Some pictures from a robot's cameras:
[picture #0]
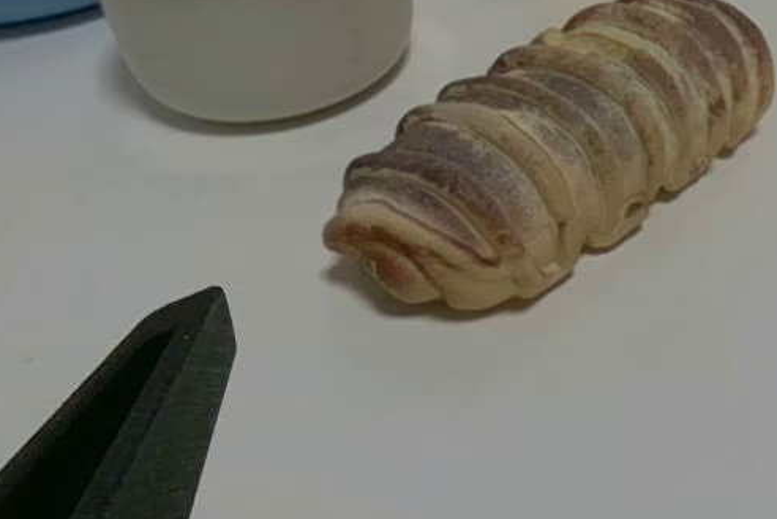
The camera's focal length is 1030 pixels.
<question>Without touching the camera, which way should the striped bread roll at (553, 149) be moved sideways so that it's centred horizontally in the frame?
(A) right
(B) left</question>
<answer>(B)</answer>
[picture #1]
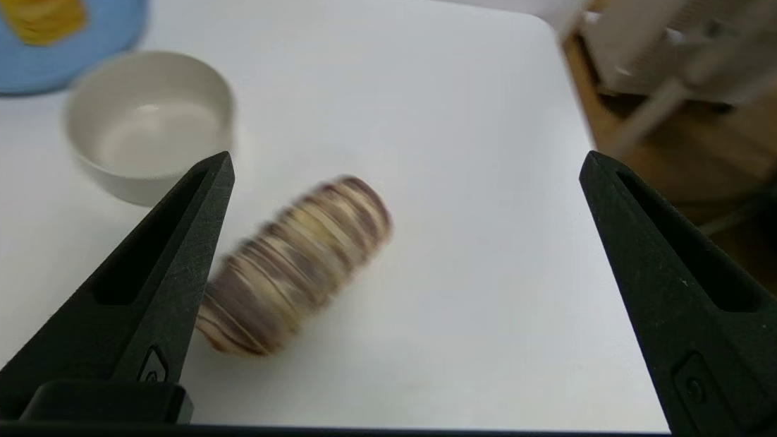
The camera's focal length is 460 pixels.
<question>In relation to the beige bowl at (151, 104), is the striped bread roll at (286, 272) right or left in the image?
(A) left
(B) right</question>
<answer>(B)</answer>
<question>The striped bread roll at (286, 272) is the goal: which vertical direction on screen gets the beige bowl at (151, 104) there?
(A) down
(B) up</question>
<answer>(A)</answer>
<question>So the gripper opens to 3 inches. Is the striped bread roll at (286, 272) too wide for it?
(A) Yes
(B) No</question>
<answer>(B)</answer>
